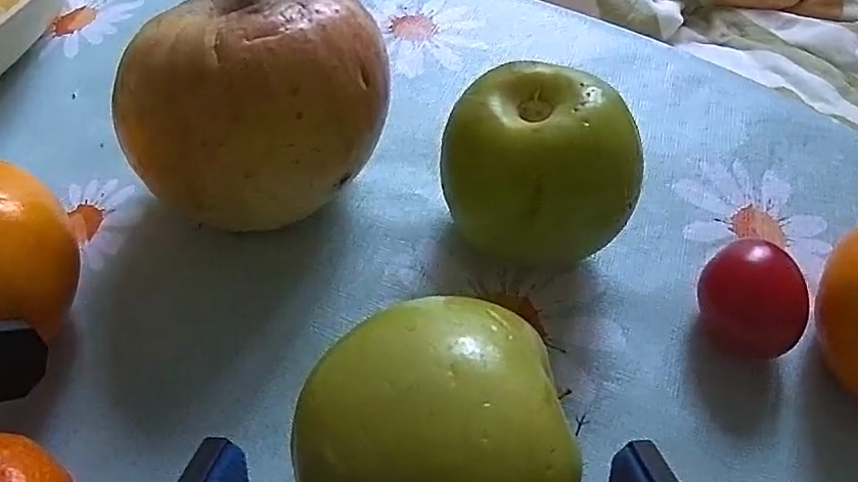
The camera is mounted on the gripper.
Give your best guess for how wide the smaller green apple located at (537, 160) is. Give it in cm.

About 5.0 cm, judging by the image.

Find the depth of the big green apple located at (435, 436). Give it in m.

Close to 0.097 m.

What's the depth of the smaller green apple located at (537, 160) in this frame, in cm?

Somewhere near 13.7 cm.

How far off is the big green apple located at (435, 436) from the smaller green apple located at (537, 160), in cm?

I'd say 7.0 cm.

